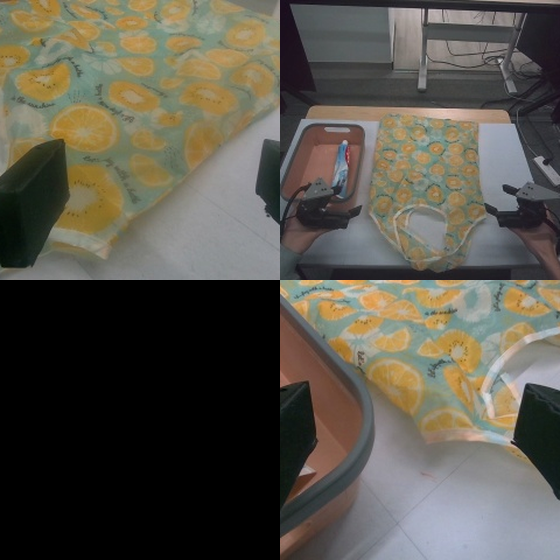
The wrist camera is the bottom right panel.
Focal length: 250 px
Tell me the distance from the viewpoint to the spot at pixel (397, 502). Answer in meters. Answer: I'd estimate 0.176 m.
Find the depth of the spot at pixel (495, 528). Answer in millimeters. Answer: The depth is 179 mm.
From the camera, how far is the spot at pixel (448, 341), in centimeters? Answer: That's 24.3 cm.
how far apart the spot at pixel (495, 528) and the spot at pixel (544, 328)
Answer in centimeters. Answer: roughly 19.1 cm
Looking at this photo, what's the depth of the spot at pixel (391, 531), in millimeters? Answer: Roughly 165 mm.
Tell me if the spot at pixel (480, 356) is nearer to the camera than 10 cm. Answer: No.
